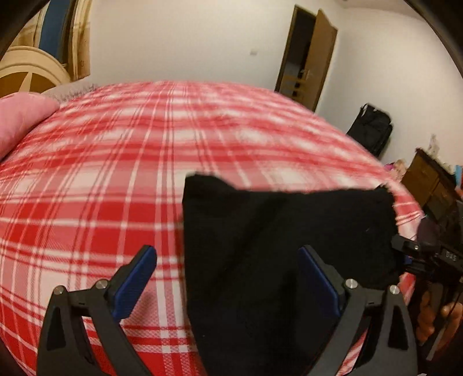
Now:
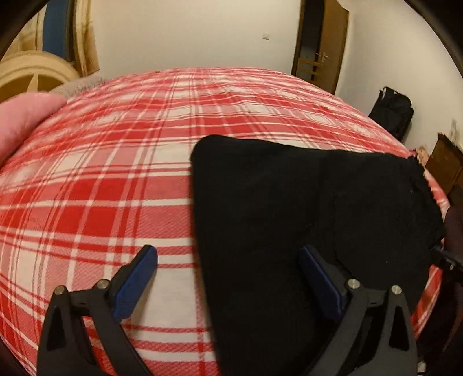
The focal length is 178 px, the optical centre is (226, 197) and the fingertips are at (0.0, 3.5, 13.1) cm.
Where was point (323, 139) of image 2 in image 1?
[310, 168]
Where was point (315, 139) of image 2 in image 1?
[303, 168]
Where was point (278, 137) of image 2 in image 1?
[274, 167]
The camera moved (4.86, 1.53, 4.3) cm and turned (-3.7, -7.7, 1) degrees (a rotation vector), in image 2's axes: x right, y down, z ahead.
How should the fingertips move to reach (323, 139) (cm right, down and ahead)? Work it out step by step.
Same point in image 1: (310, 168)
Lens distortion: too large to triangulate
Estimated depth ≈ 27.0 cm
Right of the camera ≈ 17.4 cm
Down from the camera ≈ -10.3 cm
From the fingertips = (right, down, depth) - fingertips = (17.4, -10.3, 27.0) - (0.0, 3.5, 13.1) = (17.4, -13.8, 13.9) cm
Between the fingers? no
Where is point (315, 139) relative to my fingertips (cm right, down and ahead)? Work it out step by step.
Same point in image 1: (303, 168)
Lens distortion: too large to triangulate
Estimated depth ≈ 26.5 cm
Right of the camera ≈ 15.3 cm
Down from the camera ≈ -10.0 cm
From the fingertips = (right, down, depth) - fingertips = (15.3, -10.0, 26.5) - (0.0, 3.5, 13.1) = (15.3, -13.5, 13.4) cm
Between the fingers? no
